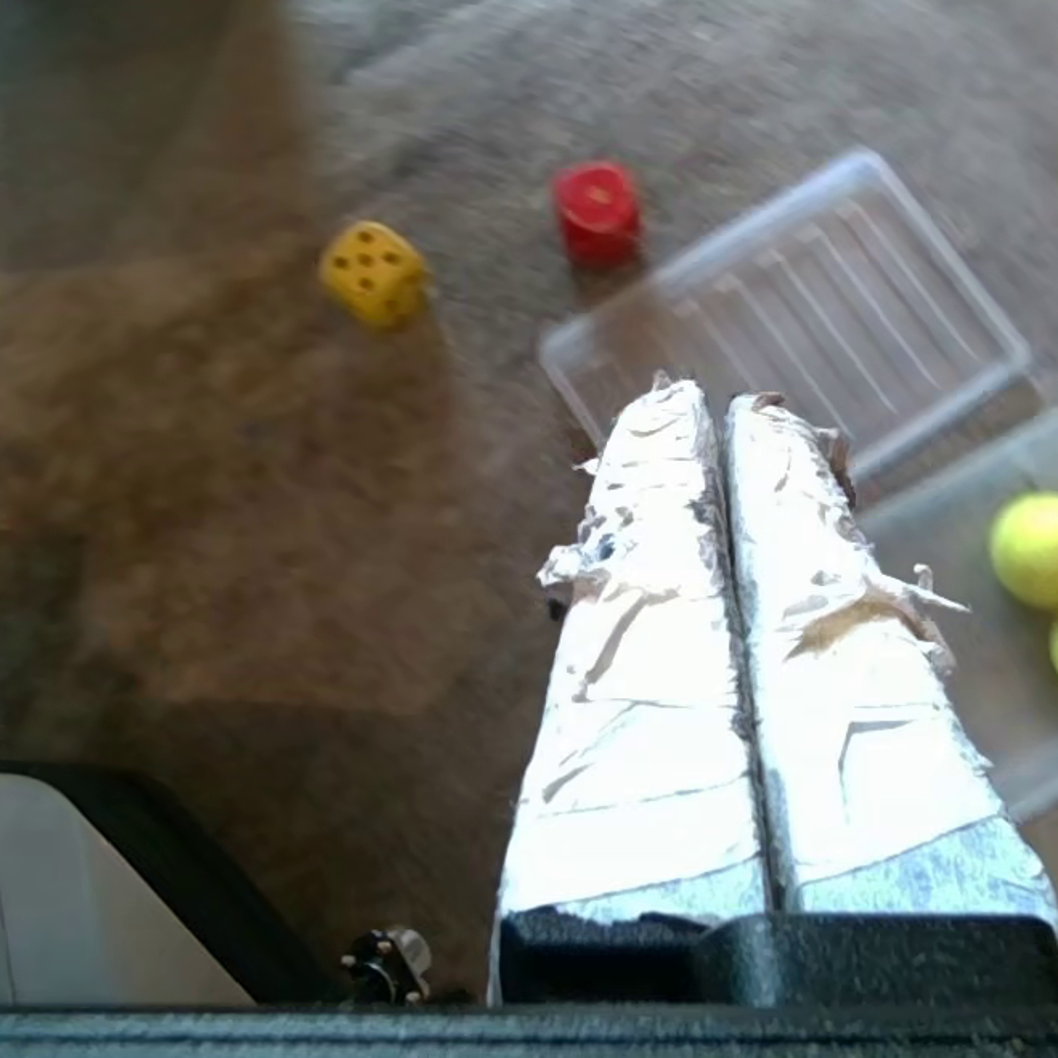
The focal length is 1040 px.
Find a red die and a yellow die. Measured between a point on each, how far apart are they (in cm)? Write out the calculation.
Red die: pixel (591, 188), depth ≈ 65.3 cm
Yellow die: pixel (376, 273), depth ≈ 63.8 cm
Gap across the image ≈ 14.4 cm
Depth gap = 65.3 - 63.8 = 1.5 cm
Total distance = √(gap across the image² + depth gap²) = √(14.4² + 1.5²) = 14.5 cm
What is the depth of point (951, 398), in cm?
66.7
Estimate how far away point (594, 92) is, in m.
0.722
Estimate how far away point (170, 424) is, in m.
0.669
